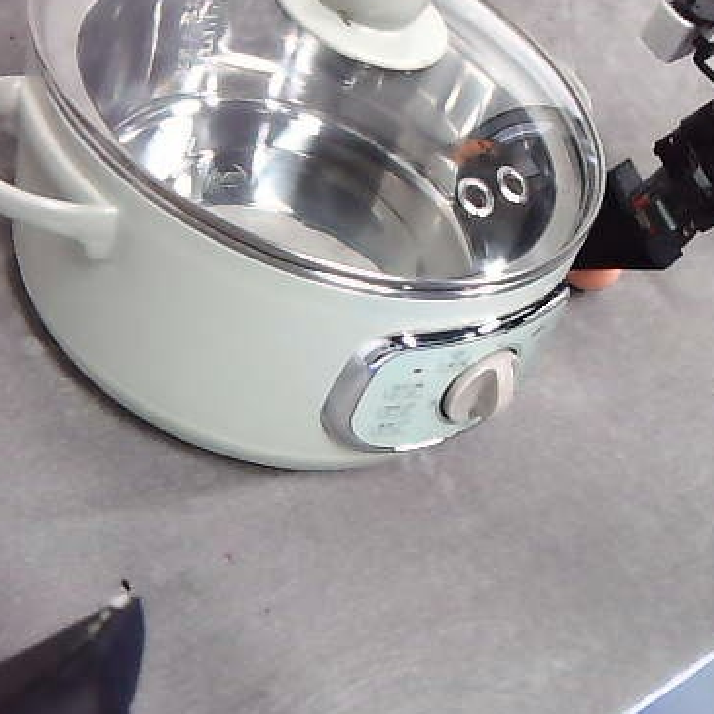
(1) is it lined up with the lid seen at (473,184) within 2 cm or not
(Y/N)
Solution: N
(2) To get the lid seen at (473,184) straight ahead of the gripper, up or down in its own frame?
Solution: The gripper should go up.
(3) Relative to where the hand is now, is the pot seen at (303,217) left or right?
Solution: Pretty sure it's left.
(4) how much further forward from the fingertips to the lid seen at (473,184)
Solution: The lid seen at (473,184): 35.2 cm.
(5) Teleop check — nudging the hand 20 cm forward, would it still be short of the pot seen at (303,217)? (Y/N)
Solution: Y
